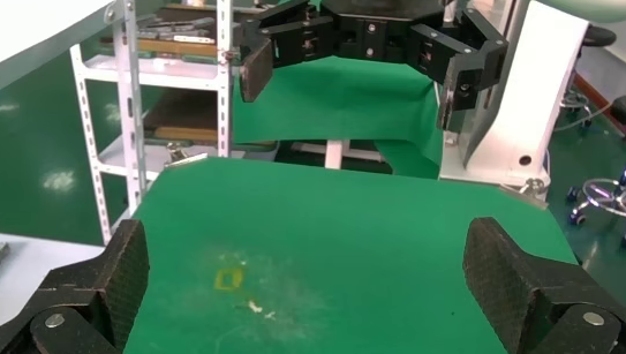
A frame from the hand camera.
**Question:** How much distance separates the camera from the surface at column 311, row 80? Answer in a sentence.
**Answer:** The distance from the camera to the surface at column 311, row 80 is 4.6 ft.

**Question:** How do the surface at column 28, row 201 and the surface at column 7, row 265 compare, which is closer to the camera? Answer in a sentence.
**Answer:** Comparing how far the surface at column 28, row 201 and the surface at column 7, row 265 are from the camera, the nearer is the surface at column 7, row 265.

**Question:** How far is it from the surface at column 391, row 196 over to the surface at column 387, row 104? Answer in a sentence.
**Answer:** A straight line from the surface at column 391, row 196 to the surface at column 387, row 104 would be 2.2 ft long.

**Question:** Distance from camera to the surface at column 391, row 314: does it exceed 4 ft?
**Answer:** No.

